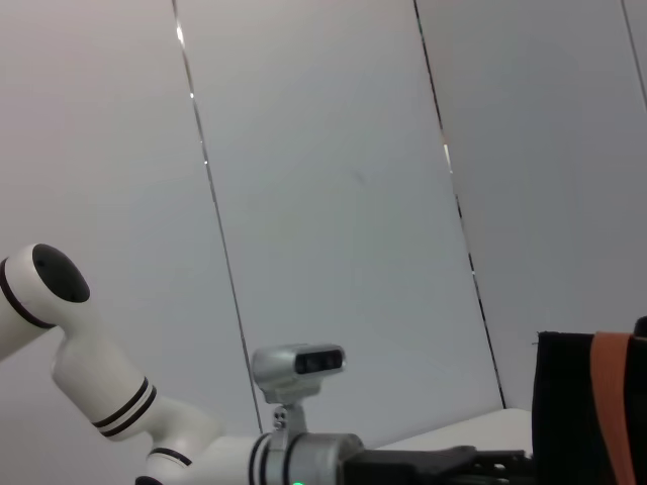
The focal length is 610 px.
Between pixel (431, 152) and pixel (69, 95), what's closest to the camera? -> pixel (69, 95)
Is pixel (114, 352) less than 36cm from the camera? -> no
Between pixel (8, 84) and pixel (416, 47), what's closest to the camera? -> pixel (8, 84)
Given 100cm, is pixel (7, 235) nearer the camera than that? -> yes
Camera-to-pixel (176, 378) range? -> about 88.8cm
